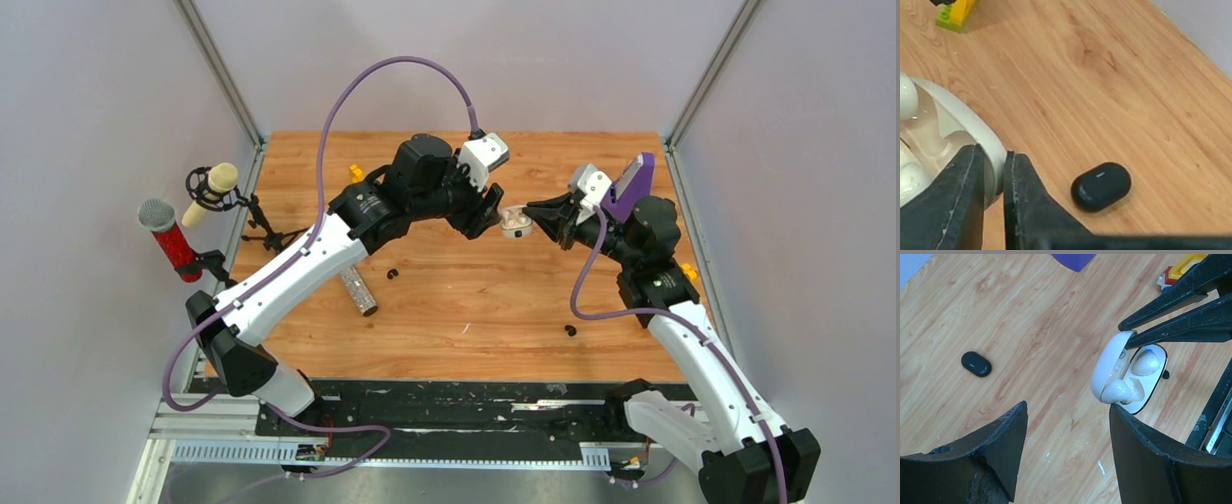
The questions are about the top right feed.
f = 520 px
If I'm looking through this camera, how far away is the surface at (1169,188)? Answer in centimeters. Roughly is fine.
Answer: Roughly 56 cm.
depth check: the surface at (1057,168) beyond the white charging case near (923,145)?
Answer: yes
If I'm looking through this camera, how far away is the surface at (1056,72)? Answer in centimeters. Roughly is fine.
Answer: 62 cm or so.
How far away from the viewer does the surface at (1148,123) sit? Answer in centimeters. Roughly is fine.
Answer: 61 cm.
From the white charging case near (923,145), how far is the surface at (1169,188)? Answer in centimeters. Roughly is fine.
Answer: I'd say 44 cm.
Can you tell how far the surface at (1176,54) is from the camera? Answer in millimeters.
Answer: Roughly 697 mm from the viewpoint.
